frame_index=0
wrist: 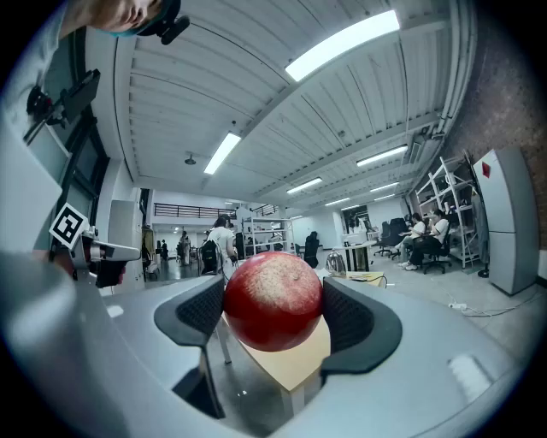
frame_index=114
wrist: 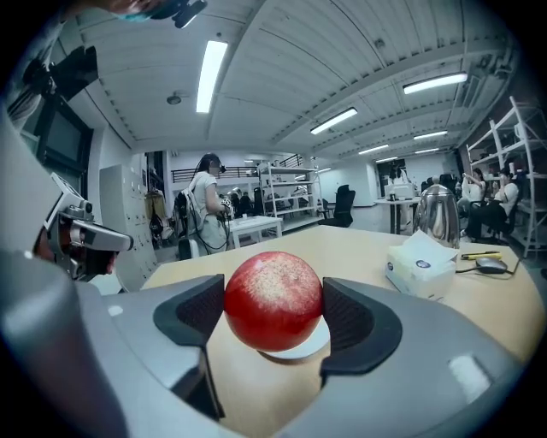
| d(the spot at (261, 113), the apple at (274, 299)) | 3.20 meters. |
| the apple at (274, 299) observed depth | 0.07 meters. |
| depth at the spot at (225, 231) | 1.17 meters. |
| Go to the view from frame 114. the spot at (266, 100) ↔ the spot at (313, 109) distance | 1.07 meters. |
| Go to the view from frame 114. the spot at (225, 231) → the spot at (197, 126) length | 2.70 meters. |
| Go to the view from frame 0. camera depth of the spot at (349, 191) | 4.79 meters. |
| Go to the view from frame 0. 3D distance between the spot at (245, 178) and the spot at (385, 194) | 5.06 meters. |
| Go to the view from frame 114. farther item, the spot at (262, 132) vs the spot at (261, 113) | The spot at (262, 132). |
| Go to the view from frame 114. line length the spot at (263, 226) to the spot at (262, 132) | 2.98 meters. |
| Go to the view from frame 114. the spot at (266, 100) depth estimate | 1.96 meters. |
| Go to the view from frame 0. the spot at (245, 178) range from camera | 3.54 meters. |
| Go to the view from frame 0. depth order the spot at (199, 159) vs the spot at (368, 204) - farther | The spot at (368, 204). |
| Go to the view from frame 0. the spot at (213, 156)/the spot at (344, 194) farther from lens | The spot at (344, 194). |
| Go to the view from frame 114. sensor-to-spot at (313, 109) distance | 2.30 meters. |
